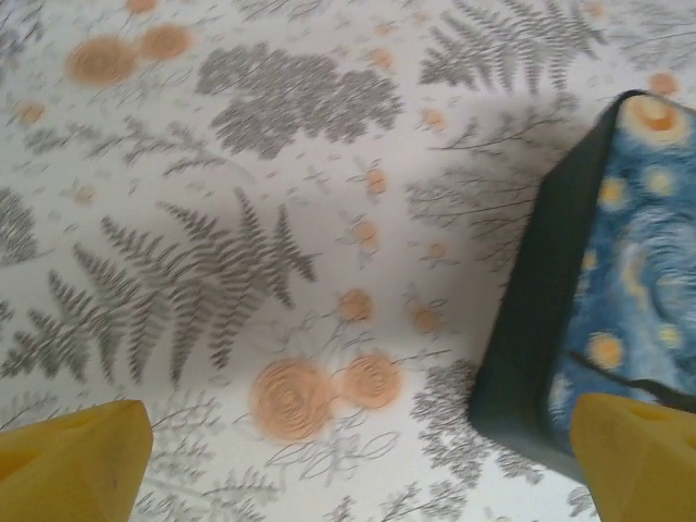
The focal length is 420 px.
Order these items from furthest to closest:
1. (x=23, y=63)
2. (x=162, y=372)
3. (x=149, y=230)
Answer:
(x=23, y=63) → (x=149, y=230) → (x=162, y=372)

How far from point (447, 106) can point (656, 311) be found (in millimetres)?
180

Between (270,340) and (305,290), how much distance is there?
0.032 metres

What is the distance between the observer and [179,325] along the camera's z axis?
21.5cm

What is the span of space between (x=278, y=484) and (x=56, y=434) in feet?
0.465

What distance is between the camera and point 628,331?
157mm

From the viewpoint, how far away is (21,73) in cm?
25.6

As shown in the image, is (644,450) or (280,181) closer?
(644,450)

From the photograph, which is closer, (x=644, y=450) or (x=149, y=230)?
(x=644, y=450)

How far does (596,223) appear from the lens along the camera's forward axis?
17.2 centimetres

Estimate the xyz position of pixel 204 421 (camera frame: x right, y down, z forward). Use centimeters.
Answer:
(-7.0, 7.6, 20.1)

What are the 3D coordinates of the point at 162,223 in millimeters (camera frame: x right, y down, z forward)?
(-104, -21, 232)

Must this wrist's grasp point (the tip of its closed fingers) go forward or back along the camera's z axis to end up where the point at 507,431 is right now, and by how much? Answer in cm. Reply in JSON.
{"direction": "forward", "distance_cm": 8.0}

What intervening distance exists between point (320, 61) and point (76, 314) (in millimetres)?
212

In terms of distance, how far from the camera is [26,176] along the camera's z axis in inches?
9.18

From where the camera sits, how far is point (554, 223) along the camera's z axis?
0.685ft

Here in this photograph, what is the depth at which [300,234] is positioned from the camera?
0.239 meters

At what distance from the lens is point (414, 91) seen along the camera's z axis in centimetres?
28.2

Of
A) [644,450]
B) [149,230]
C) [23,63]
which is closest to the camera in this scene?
[644,450]

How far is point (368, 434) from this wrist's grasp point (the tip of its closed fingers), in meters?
0.123

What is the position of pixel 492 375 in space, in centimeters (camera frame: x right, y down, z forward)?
(6.6, 5.4, 19.9)

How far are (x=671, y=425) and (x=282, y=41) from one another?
0.969ft

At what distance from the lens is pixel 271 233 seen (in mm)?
237

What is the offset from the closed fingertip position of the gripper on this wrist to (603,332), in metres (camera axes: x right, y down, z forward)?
(0.091, -0.008, 0.062)

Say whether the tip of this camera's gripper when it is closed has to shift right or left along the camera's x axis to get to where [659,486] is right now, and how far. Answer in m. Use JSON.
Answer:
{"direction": "right", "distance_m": 0.048}

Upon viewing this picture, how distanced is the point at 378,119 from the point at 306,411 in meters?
0.182
